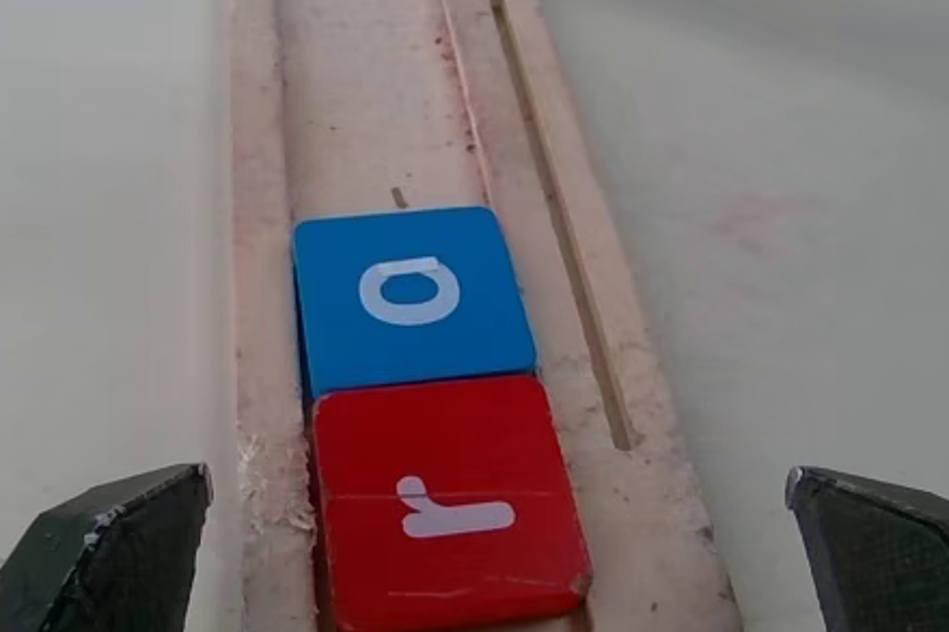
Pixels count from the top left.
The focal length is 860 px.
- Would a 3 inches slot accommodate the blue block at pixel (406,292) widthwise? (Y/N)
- Y
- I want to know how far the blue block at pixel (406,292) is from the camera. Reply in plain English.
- The blue block at pixel (406,292) sits about 4.5 inches away.
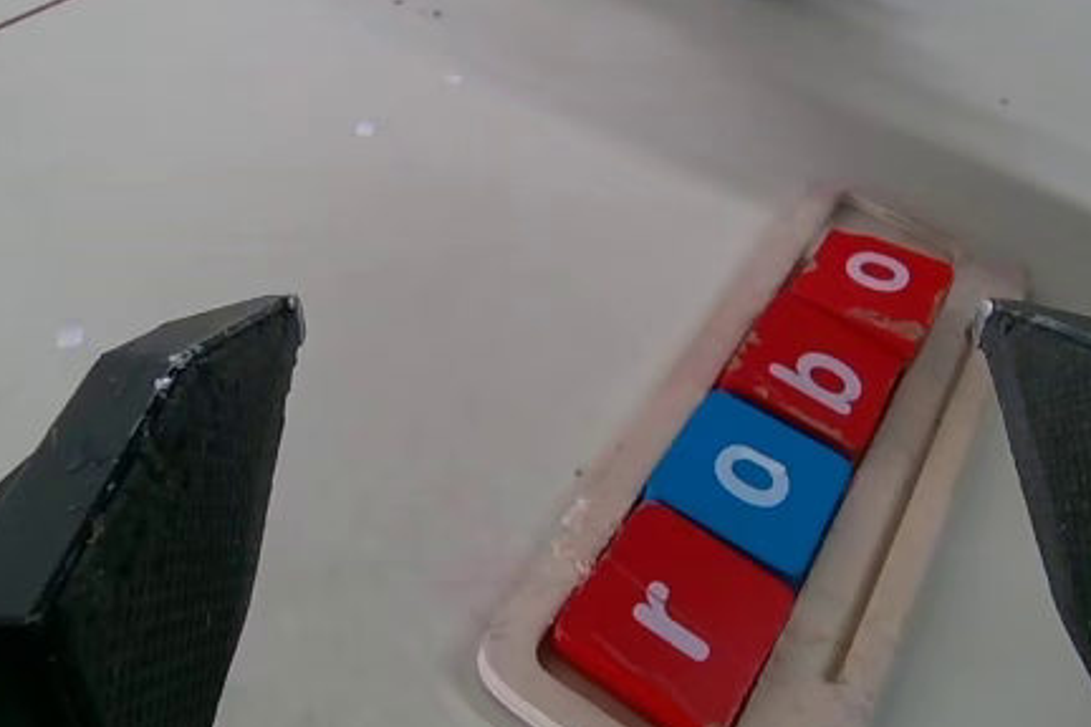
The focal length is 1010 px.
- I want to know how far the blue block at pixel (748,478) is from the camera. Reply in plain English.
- The blue block at pixel (748,478) sits about 7.2 inches away.
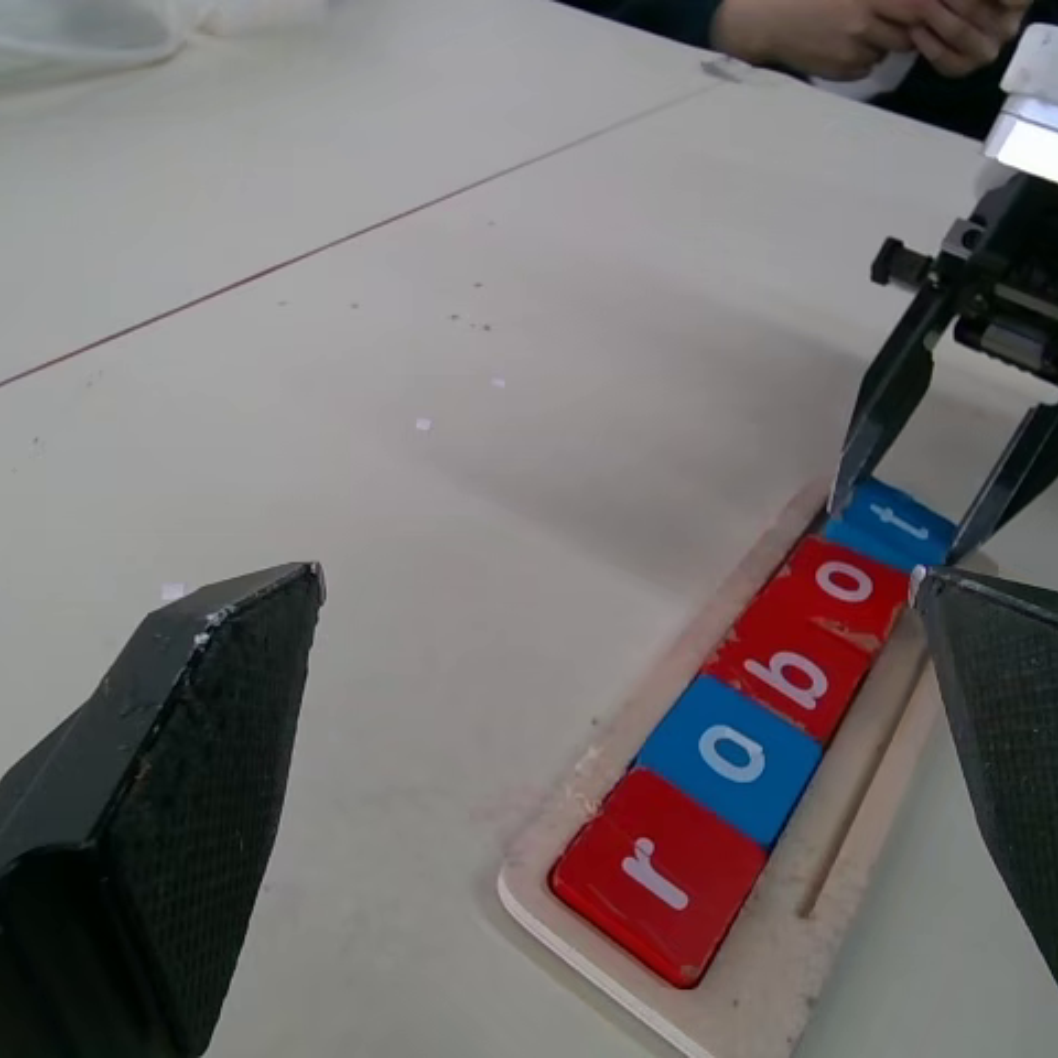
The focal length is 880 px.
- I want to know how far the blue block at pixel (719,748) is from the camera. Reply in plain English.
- The blue block at pixel (719,748) sits about 7.2 inches away.
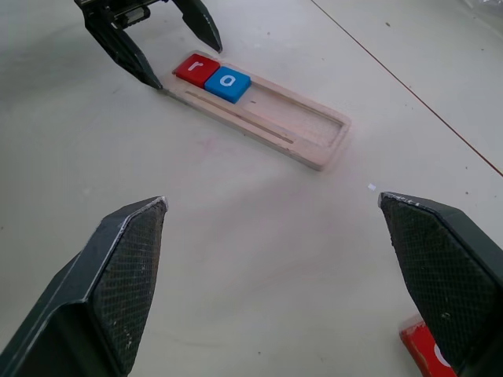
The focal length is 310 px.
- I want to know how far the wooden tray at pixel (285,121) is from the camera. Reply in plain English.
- The wooden tray at pixel (285,121) sits about 10.1 inches away.
